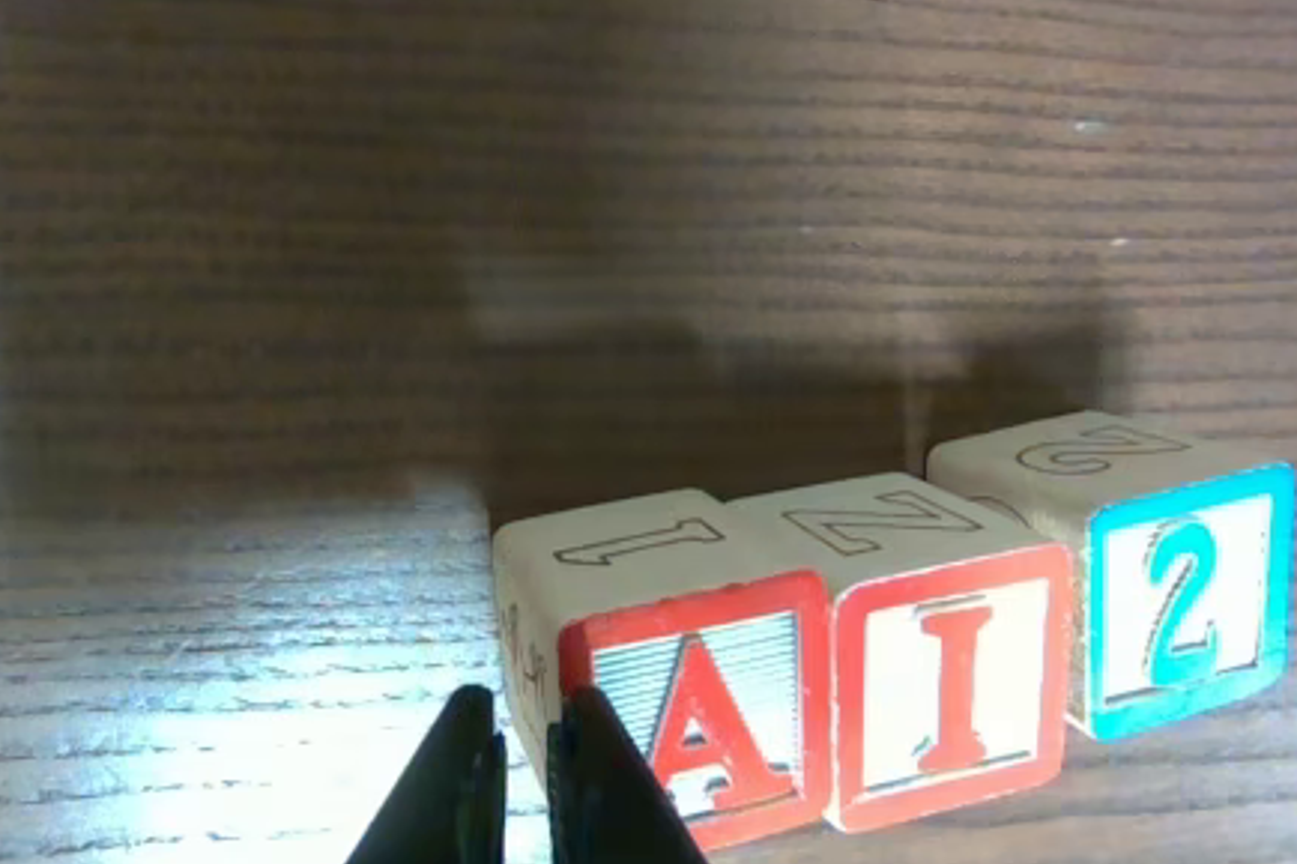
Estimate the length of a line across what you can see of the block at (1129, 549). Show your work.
Physical size ≈ 4.1 cm
Edge pixels: (1099, 414), (1168, 720)
Apparent size = sqrt((1168 - 1099)^2 + (720 - 414)^2) = 314 px
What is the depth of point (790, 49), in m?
0.120
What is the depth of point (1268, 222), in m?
0.143
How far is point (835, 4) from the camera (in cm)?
12.0
